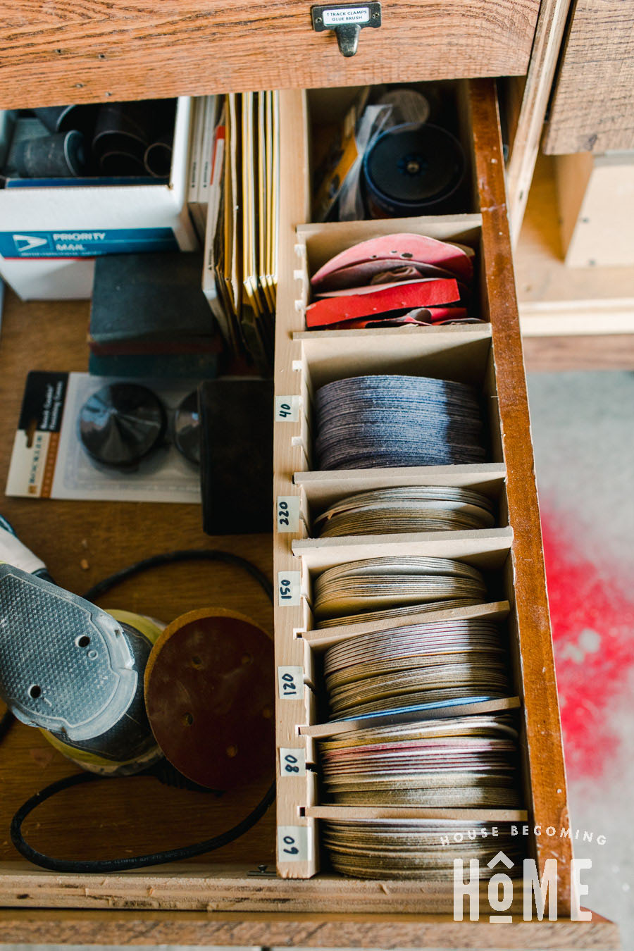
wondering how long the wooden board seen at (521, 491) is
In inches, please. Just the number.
21.4
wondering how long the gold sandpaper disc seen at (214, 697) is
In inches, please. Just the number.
4.9
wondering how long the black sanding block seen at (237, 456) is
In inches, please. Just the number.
4.8
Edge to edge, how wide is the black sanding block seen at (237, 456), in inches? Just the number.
2.2
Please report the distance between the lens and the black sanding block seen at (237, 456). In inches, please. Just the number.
34.8
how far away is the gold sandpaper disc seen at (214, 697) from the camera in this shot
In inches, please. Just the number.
30.6
